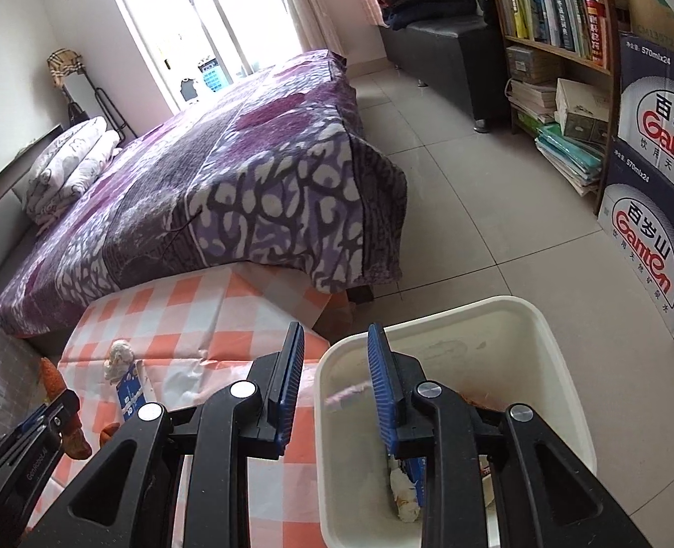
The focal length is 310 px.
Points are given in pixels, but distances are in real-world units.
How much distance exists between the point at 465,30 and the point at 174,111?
2.35m

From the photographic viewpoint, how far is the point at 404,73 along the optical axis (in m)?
1.70

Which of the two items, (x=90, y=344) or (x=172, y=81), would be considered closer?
(x=90, y=344)

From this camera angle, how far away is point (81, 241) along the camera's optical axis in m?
0.59

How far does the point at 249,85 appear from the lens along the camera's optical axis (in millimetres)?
1115

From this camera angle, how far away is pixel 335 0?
59.66 inches

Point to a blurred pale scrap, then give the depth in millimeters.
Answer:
(346, 389), 310 millimeters

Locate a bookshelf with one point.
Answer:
[556, 31]

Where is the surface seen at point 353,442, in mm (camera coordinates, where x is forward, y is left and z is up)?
(307, -19, -189)

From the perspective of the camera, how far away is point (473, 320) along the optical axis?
28.0cm

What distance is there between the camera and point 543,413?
0.23m

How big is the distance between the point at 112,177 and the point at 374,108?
4.278ft

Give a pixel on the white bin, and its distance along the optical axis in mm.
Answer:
(550, 345), 218 mm

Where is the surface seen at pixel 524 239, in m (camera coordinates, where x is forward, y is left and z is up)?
(0.607, -0.429, 0.074)

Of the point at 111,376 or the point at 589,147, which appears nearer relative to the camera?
the point at 111,376

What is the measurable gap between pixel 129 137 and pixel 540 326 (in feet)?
10.00

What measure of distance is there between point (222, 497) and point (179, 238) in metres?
0.50

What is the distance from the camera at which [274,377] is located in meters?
0.08

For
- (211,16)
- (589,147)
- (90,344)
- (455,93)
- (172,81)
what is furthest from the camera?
(172,81)

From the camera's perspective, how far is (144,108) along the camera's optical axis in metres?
1.97

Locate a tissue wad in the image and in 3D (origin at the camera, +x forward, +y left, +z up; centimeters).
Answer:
(403, 494), at (34.1, -9.2, -31.0)
